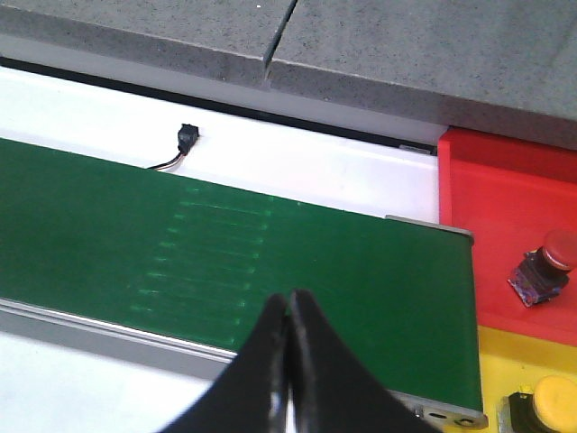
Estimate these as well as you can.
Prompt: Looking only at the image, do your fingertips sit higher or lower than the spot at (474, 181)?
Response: lower

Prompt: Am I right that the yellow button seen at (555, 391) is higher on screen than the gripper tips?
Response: no

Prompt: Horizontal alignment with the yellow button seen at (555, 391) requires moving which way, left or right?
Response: right

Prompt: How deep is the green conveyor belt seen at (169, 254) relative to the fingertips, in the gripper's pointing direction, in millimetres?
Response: approximately 221 millimetres

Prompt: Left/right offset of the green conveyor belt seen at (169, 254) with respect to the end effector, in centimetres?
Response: left: 9.8 centimetres

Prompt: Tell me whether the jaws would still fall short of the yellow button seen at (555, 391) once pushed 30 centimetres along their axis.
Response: no

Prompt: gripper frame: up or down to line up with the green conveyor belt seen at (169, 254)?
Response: down

